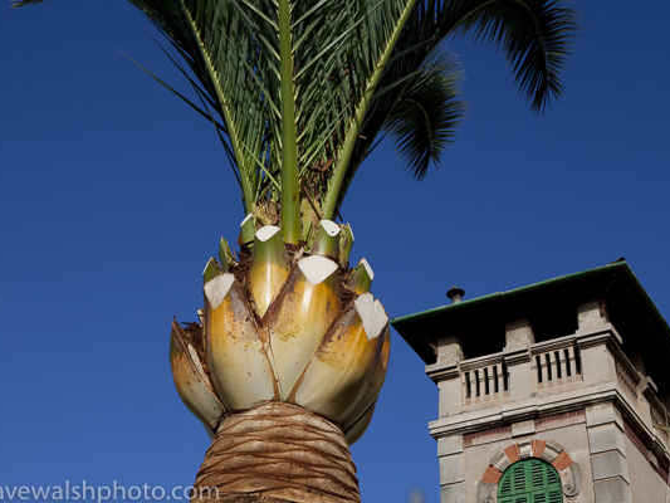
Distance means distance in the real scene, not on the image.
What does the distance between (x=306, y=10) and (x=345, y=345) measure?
2.53 metres

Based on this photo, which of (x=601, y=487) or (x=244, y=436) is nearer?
(x=244, y=436)

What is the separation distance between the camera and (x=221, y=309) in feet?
17.7

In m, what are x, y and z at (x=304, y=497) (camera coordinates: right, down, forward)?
(-0.16, 1.28, 4.87)

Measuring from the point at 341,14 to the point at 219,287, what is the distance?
2.25 meters

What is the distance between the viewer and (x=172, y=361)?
572 centimetres

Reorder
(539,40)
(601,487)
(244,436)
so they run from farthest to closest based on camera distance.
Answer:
(601,487) → (539,40) → (244,436)

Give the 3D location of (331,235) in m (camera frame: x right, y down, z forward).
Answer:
(-0.02, -0.10, 5.76)

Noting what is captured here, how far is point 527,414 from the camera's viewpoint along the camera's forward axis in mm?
17181

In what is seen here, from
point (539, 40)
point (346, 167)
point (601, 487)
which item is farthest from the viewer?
point (601, 487)

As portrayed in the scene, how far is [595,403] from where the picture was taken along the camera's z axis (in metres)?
16.7

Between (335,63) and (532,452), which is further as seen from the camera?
(532,452)

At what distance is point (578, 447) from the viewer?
16559 millimetres

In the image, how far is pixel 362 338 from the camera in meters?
5.37

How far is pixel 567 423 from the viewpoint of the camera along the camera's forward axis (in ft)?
55.5

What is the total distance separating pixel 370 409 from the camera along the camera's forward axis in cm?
568

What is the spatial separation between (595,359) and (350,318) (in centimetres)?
1278

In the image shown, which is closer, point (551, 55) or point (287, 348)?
point (287, 348)

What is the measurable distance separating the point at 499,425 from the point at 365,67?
1230 centimetres

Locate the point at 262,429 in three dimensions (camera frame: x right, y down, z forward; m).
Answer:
(-0.40, 0.98, 5.14)

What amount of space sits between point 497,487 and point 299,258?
12.6 m

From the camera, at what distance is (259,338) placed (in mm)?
5296

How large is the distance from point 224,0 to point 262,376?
2.74 m
